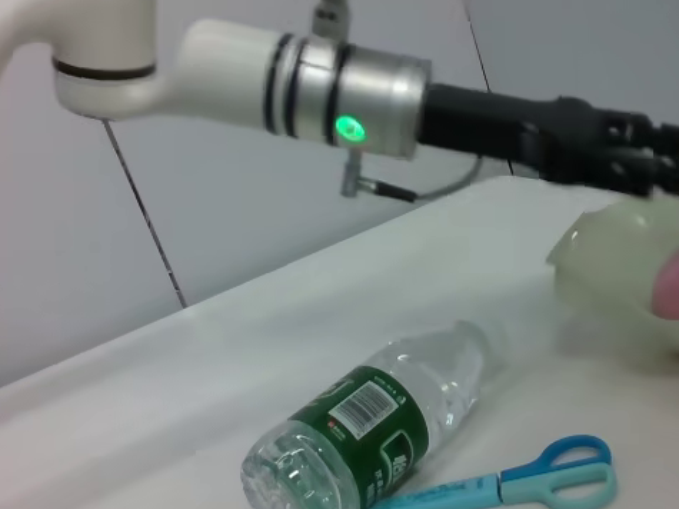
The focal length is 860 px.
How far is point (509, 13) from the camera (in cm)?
88.8
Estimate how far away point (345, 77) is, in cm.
44.5
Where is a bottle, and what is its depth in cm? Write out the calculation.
Position in the image: (313, 475)
Opposite edges: (334, 385), (410, 468)
Size in the image = √((410 - 334)² + (468 - 385)²) = 113 px
True size ≈ 5.7 cm
Distance = focal length × true size / size in the image = 860 × 5.7 / 113 = 43.4 cm
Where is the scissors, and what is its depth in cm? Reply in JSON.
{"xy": [532, 482], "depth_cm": 41.6}
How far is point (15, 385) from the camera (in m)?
0.81
